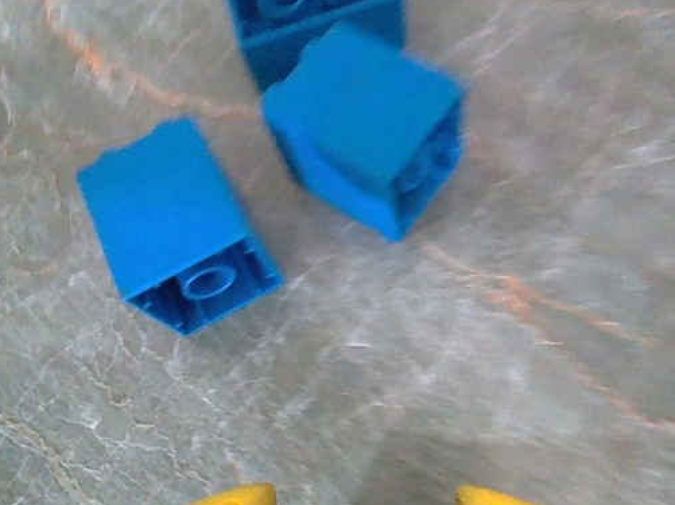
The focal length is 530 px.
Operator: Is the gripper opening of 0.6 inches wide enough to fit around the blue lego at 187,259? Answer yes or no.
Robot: no
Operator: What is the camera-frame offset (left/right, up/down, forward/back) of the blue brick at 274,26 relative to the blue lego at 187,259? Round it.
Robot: 1 inch right, 3 inches up, 1 inch forward
